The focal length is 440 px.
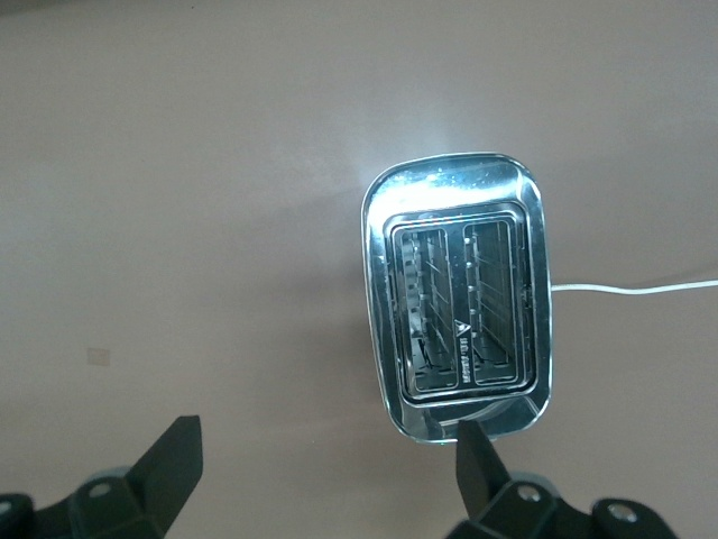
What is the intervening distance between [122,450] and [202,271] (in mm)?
272

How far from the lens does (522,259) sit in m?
0.365

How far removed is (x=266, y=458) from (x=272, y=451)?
0.013 metres

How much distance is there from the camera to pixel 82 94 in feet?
1.720

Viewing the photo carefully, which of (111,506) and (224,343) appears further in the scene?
(224,343)

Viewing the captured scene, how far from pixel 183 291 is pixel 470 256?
0.372 metres

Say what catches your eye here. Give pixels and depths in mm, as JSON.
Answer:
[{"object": "toaster", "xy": [458, 298], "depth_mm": 369}]

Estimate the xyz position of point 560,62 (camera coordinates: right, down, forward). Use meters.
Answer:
(0.237, -0.249, 0.514)

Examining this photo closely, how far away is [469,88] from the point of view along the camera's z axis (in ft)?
1.702

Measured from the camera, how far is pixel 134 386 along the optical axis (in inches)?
22.42

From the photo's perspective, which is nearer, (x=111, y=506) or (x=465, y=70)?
(x=111, y=506)

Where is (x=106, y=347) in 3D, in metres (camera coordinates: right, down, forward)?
(-0.334, 0.100, 0.563)

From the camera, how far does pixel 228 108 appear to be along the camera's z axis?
525mm

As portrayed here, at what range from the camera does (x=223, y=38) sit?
0.514 meters

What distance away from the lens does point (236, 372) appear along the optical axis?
1.862 feet

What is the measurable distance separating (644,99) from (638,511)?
57.0cm

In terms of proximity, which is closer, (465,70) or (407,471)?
(465,70)

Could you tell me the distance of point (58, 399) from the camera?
1.875 ft
